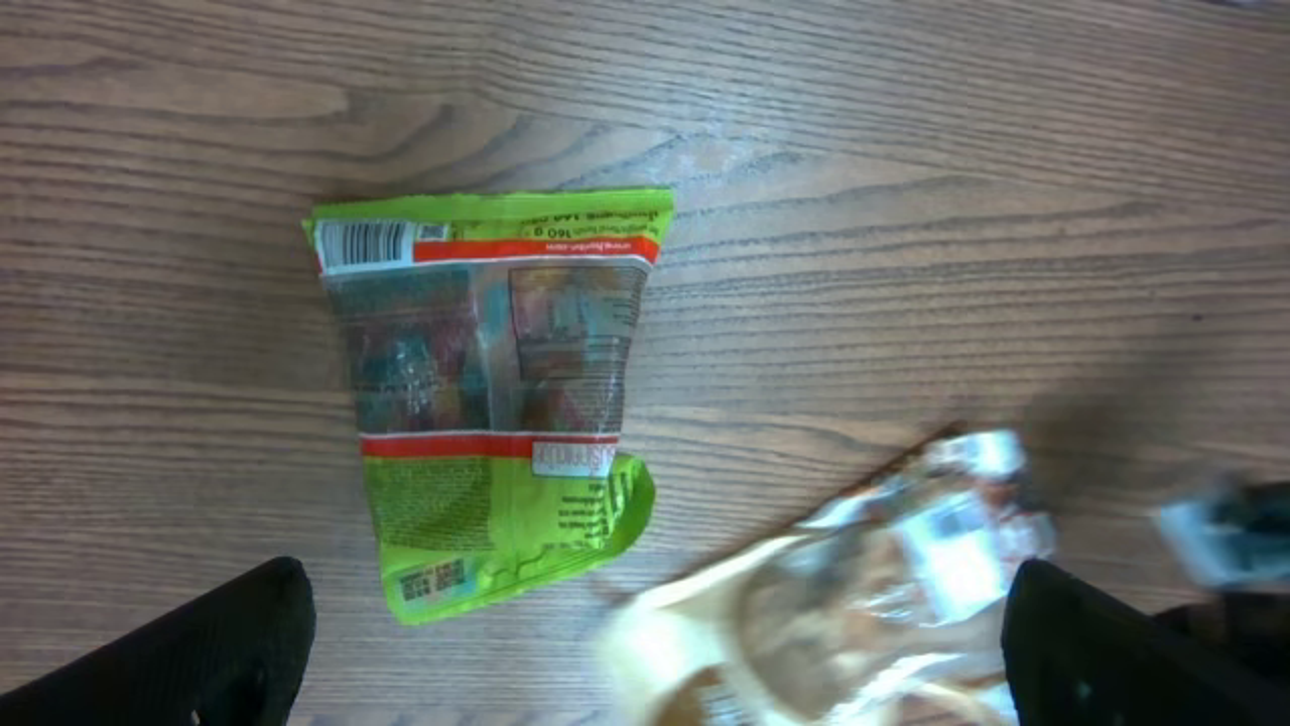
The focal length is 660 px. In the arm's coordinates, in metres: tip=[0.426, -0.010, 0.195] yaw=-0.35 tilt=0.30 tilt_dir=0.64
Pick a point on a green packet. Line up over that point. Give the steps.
Green packet: pixel (486, 285)
Going straight down, the gripper lands at: (576, 373)
Error right in the image ≈ -0.031 m
Error up in the image ≈ 0.030 m
Image right, in the arm's axes = (cos(yaw), sin(yaw)) = (cos(-0.35), sin(-0.35)) = (0.939, -0.343)
Image up, in the arm's axes = (-sin(yaw), cos(yaw)) = (0.343, 0.939)
Move = error right × image right + error up × image up = -0.031 × (0.939, -0.343) + 0.030 × (0.343, 0.939) = (-0.019, 0.039) m
Target = tip + move = (0.426, -0.010) + (-0.019, 0.039) = (0.407, 0.029) m
Distance to move = √((-0.019)² + 0.039²) = 0.043 m
Lined up to begin with (within 0.02 m)? 0.043 ≥ 0.02, so no
